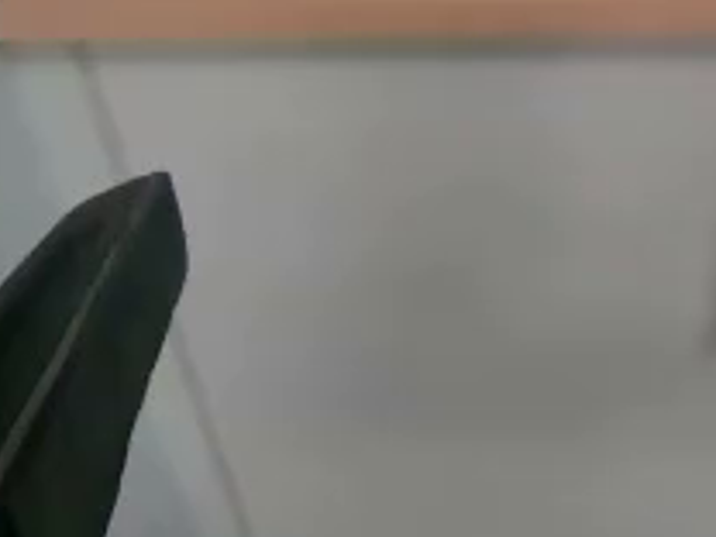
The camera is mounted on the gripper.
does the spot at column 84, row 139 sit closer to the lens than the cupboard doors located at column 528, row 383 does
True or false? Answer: True.
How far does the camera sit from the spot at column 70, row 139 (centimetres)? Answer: 58.7 cm.
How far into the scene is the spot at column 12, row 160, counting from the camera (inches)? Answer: 22.1 in.
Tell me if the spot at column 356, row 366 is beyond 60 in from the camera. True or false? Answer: False.
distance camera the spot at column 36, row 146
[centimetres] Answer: 58.3 cm.
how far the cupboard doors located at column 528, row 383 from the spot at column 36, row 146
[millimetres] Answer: 322 mm.
